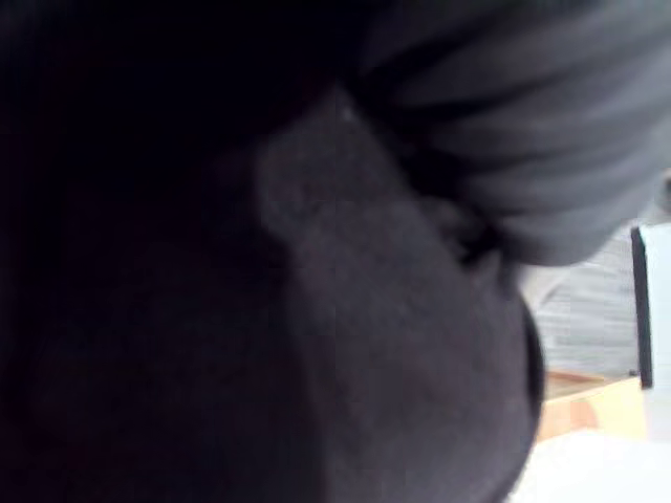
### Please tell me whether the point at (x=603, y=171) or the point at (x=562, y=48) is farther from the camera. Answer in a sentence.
The farther one is the point at (x=603, y=171).

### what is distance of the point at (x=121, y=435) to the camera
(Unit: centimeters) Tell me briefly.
6.3cm, roughly.

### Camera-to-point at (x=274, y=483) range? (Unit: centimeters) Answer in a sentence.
Its depth is about 6.6cm.

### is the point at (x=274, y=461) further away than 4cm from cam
Yes

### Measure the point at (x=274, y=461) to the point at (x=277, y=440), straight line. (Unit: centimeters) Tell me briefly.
About 0.4cm apart.

